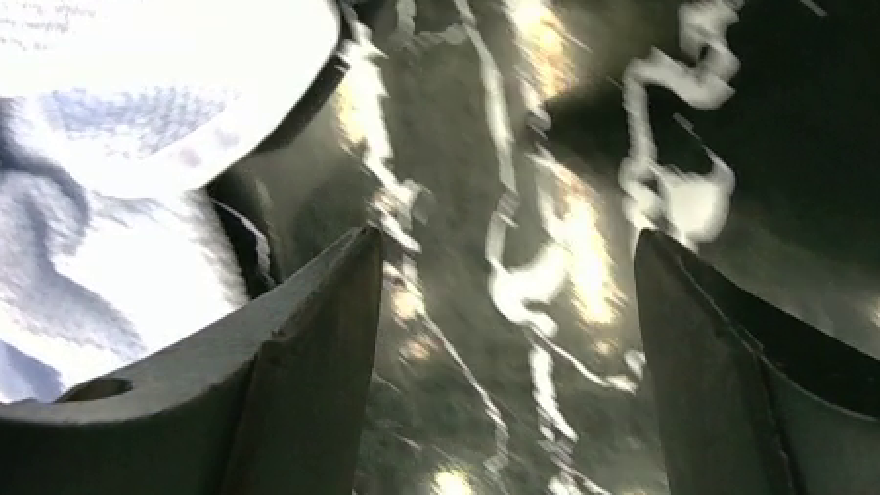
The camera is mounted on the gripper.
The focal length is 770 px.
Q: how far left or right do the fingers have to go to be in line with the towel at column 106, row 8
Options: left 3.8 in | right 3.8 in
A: left 3.8 in
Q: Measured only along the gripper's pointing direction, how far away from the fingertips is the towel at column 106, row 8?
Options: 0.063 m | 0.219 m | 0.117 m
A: 0.063 m
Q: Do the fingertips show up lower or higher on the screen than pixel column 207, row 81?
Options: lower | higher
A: lower
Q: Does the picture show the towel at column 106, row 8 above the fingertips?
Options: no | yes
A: yes
